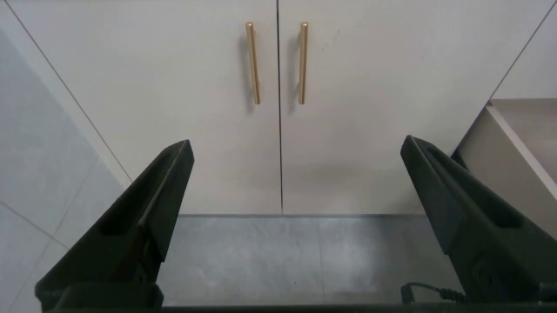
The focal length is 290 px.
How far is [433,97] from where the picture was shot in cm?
53.6

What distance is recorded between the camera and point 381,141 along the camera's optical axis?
0.627 metres

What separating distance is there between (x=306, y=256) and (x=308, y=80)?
58.4 cm

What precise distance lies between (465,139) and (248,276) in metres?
0.680

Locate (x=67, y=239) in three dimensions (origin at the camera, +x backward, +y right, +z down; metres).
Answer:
(-0.555, -0.418, 0.160)

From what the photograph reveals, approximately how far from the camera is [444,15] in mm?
414

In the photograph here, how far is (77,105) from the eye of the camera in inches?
21.13

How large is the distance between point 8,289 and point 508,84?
927 millimetres

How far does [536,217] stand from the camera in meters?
0.461

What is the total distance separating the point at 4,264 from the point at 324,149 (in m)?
0.604

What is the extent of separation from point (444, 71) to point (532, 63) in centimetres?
14.8

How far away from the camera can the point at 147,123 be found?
1.885 ft

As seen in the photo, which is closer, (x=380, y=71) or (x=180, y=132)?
(x=380, y=71)

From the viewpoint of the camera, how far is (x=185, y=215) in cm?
95.5

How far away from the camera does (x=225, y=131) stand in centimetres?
59.7

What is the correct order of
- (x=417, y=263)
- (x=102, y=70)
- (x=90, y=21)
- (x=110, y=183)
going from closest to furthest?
1. (x=90, y=21)
2. (x=102, y=70)
3. (x=110, y=183)
4. (x=417, y=263)

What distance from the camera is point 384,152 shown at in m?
0.658

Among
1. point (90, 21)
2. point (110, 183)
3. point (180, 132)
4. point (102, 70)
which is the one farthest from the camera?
point (110, 183)

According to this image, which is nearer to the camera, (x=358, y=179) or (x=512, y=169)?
(x=512, y=169)

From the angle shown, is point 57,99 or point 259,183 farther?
point 259,183

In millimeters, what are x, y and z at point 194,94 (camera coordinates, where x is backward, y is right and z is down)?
(-520, -153, -120)

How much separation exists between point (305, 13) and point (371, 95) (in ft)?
0.667

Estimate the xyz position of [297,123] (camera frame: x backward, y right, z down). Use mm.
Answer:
(-583, 41, -73)
